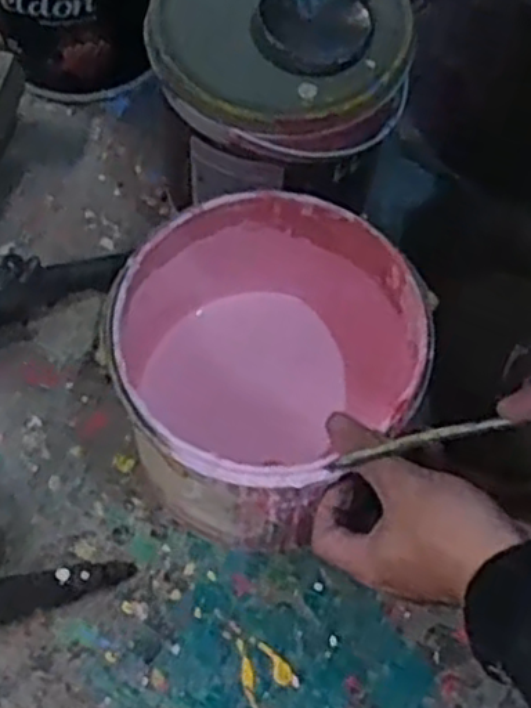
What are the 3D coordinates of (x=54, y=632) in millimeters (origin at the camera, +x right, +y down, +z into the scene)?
(-145, 191, 621)

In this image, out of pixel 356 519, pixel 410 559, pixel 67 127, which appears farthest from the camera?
pixel 67 127

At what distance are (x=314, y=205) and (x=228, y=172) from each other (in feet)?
0.365

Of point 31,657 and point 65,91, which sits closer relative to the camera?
point 31,657

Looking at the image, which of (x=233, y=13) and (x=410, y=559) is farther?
(x=233, y=13)

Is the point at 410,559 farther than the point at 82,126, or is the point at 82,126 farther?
the point at 82,126

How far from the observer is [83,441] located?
680mm

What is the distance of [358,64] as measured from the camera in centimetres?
57.7

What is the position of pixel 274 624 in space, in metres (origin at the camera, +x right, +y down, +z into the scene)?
(0.006, 0.186, 0.633)

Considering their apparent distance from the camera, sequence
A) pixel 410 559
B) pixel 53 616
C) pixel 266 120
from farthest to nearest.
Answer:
pixel 53 616
pixel 266 120
pixel 410 559

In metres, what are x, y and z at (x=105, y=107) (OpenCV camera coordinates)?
(-0.147, -0.227, 0.814)

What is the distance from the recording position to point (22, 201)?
77.3cm

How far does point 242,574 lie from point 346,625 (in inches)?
3.11

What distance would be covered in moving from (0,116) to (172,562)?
0.388m

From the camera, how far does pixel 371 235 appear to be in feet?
1.791

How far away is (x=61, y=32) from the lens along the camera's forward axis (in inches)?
29.11

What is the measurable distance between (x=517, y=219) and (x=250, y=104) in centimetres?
31.8

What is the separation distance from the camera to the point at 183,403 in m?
0.616

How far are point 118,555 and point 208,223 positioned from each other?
9.95 inches

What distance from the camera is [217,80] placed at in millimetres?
571

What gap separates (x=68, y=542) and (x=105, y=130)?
1.228 feet

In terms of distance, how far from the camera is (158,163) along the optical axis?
78.7 cm

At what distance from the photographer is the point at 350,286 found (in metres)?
0.630
